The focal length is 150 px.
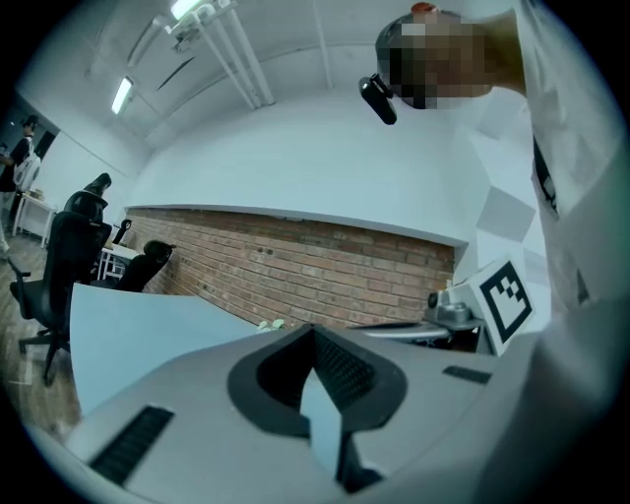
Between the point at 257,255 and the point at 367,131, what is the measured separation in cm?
111.9

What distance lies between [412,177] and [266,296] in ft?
3.490

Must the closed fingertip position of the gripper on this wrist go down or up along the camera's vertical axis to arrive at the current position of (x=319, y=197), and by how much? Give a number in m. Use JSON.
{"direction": "up", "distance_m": 0.330}

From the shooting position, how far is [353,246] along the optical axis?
79.1 centimetres

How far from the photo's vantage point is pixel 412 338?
9.1cm

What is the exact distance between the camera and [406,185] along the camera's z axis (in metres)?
0.672

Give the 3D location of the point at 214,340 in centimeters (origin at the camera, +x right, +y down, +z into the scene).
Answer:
(-40.3, 36.2, 47.4)

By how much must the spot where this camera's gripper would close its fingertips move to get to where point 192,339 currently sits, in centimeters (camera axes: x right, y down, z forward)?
(-46.7, 28.2, 30.4)

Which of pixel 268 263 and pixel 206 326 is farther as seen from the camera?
pixel 268 263

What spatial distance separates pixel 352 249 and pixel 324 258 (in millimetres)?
163

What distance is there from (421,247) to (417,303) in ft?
0.991

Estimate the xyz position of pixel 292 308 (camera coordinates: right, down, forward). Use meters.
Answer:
(-0.117, 0.316, 0.765)

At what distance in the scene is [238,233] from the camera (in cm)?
97.7

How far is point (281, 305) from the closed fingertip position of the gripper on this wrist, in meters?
0.745

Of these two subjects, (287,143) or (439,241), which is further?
(287,143)

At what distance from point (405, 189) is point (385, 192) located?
0.112m

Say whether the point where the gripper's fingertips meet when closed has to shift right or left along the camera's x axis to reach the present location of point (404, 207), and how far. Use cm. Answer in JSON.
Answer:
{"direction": "right", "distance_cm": 42.9}

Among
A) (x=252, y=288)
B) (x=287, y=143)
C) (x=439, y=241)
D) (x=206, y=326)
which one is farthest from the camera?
(x=287, y=143)

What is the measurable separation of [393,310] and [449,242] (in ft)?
1.490

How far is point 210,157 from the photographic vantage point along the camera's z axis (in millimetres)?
1138

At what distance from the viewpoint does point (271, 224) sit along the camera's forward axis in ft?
3.074

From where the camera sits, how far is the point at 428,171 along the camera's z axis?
66.6 centimetres

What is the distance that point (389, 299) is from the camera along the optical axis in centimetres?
68.1

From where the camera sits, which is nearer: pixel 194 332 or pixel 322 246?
pixel 194 332

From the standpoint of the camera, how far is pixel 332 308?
0.727 meters

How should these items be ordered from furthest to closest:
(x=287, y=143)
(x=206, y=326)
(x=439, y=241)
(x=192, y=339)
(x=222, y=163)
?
(x=222, y=163) > (x=287, y=143) > (x=439, y=241) > (x=206, y=326) > (x=192, y=339)

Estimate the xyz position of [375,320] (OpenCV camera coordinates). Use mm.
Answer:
(304, 350, 667)
